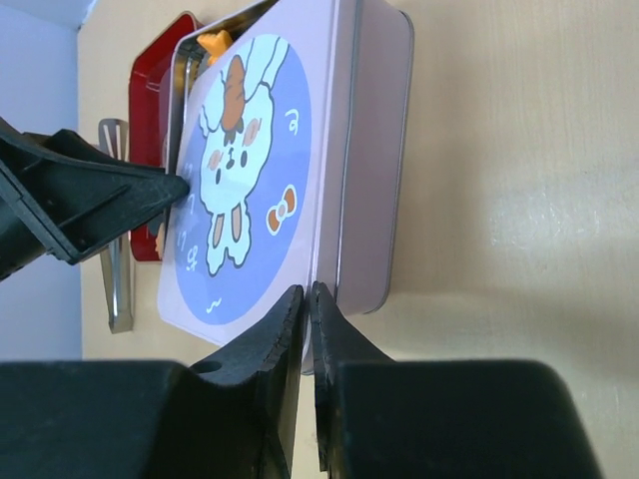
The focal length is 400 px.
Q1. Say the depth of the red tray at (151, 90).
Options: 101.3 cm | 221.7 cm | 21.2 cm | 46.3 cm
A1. 46.3 cm

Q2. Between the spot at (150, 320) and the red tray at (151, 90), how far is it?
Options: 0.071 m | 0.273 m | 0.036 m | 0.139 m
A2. 0.273 m

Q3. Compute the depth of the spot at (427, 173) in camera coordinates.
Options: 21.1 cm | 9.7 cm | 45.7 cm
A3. 21.1 cm

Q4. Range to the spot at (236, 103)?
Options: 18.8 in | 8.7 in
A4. 8.7 in

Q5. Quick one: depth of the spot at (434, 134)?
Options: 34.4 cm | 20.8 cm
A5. 20.8 cm

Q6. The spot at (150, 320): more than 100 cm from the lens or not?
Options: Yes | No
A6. No

